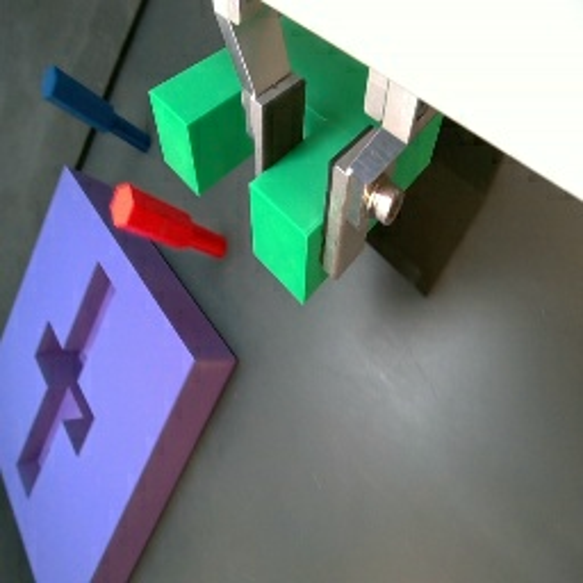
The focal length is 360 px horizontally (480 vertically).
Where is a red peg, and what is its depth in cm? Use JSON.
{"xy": [137, 210], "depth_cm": 22.9}
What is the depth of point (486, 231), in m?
0.217
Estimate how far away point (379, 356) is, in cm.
24.1
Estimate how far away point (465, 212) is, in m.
0.218
